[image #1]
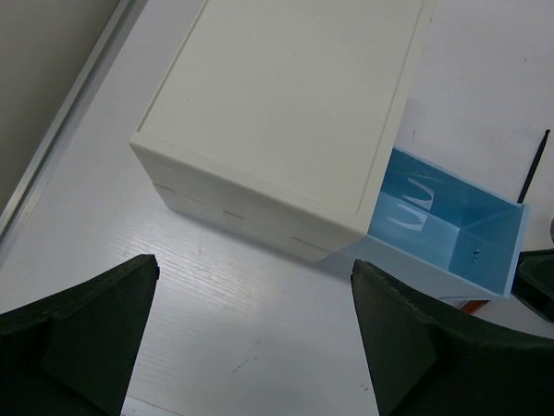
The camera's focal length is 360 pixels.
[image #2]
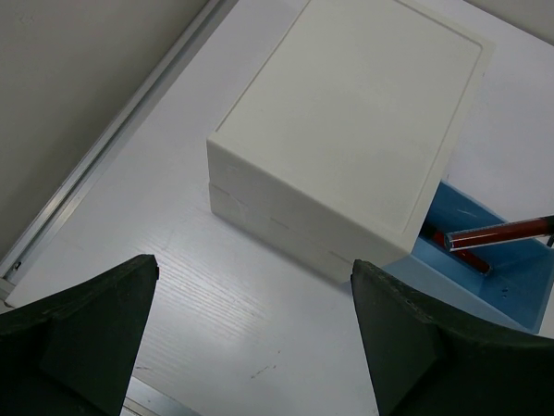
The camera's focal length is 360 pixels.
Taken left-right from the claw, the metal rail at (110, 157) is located 17.9 centimeters to the left.
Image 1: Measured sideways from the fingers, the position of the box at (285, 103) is 1.8 centimeters to the right.
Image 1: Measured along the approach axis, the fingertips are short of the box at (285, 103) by 14.5 centimeters.
